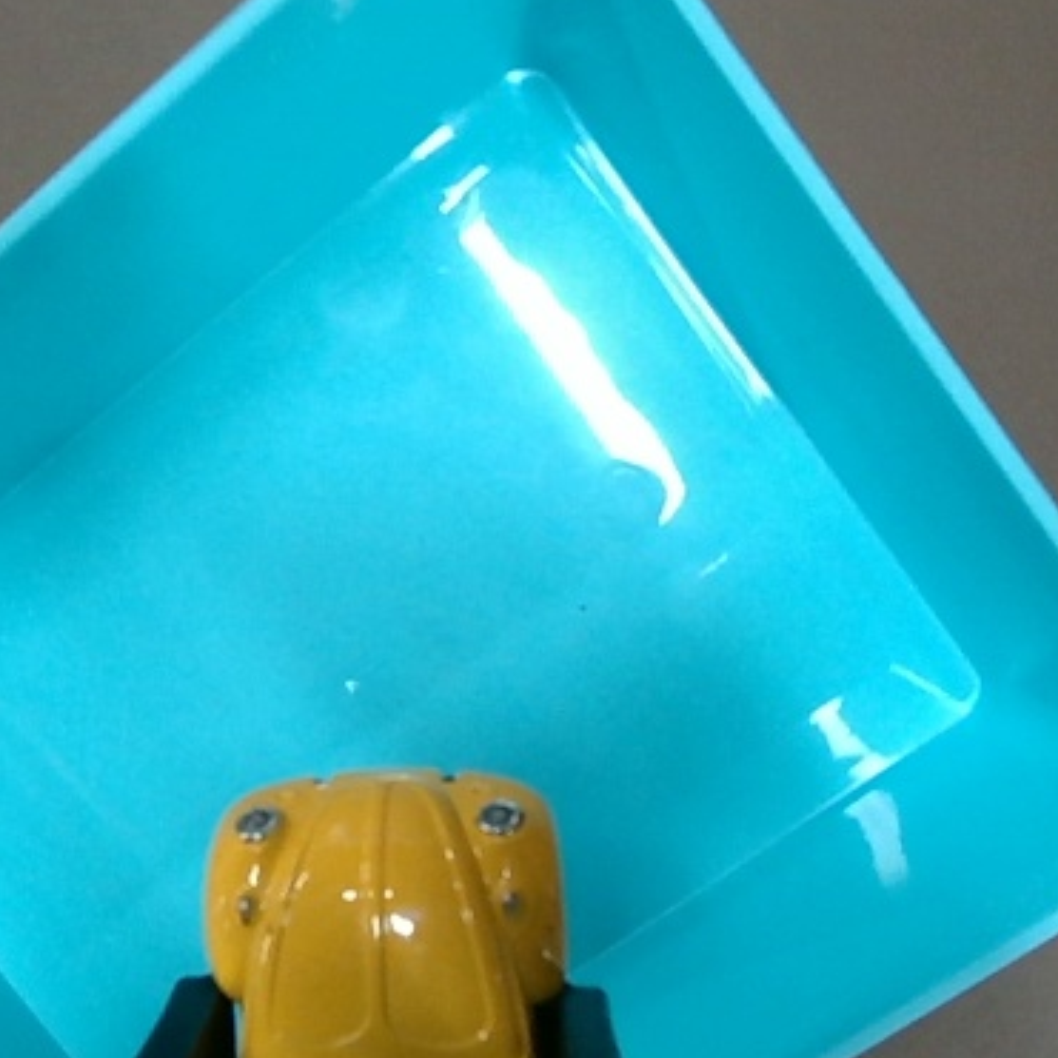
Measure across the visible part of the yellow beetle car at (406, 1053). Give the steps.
Physical span ≈ 3.6 cm
Edge pixels: (240, 1053), (531, 1053)
Apparent span = 531 - 240 = 291 px
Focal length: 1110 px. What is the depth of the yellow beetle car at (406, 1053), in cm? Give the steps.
Depth = focal length · physical span / apparent span = 1110 · 3.6 / 291 = 13.7 cm
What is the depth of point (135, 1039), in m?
0.359
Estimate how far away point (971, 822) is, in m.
0.271
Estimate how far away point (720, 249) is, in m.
0.272
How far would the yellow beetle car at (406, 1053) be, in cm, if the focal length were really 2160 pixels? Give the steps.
Depth = focal length · physical span / apparent span = 2160 · 3.6 / 291 = 26.7 cm
